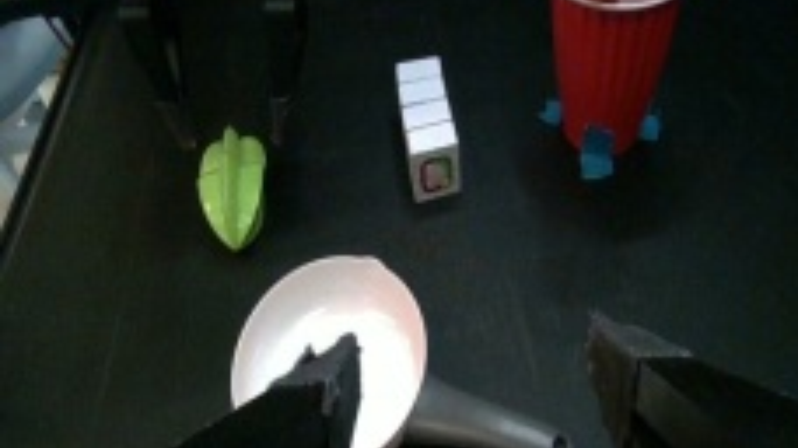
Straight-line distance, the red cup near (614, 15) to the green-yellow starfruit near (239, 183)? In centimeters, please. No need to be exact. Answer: 28 centimeters
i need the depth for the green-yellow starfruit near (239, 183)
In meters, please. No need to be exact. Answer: 0.41 meters
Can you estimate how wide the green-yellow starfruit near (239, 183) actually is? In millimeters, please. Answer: 49 millimeters
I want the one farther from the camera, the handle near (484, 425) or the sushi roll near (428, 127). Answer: the sushi roll
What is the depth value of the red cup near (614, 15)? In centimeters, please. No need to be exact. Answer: 34 centimeters
